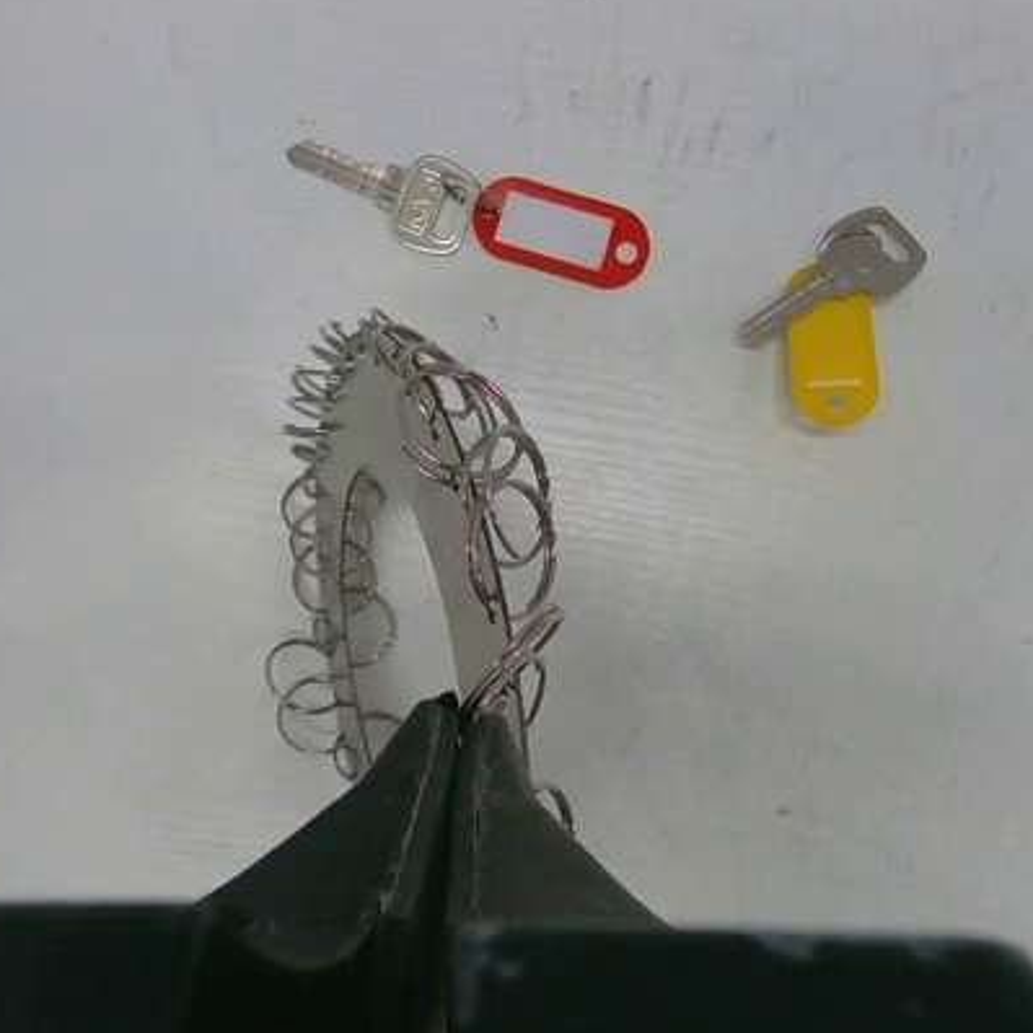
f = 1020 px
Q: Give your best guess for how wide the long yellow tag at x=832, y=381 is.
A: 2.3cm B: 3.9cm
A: A
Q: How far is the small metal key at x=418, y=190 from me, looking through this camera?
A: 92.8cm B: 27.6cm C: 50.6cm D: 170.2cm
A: B
